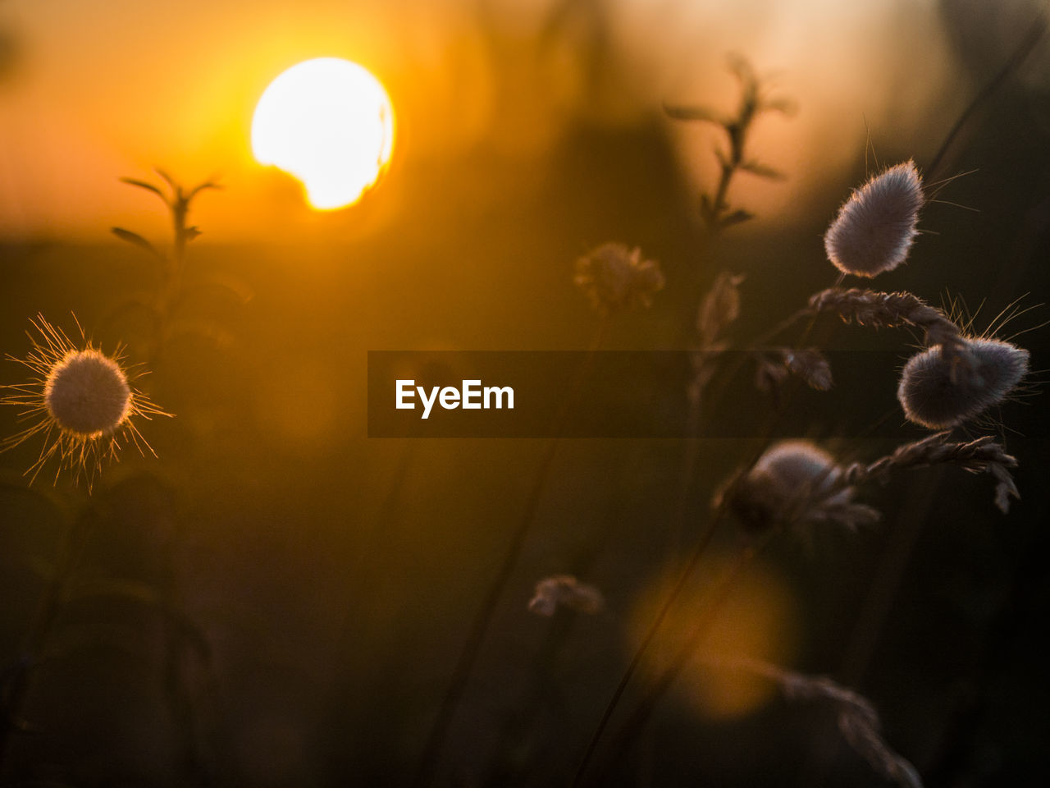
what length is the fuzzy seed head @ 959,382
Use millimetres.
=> 22 millimetres
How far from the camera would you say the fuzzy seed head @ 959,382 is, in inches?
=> 4.8 inches
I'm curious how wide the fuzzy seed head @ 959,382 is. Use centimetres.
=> 1.3 centimetres
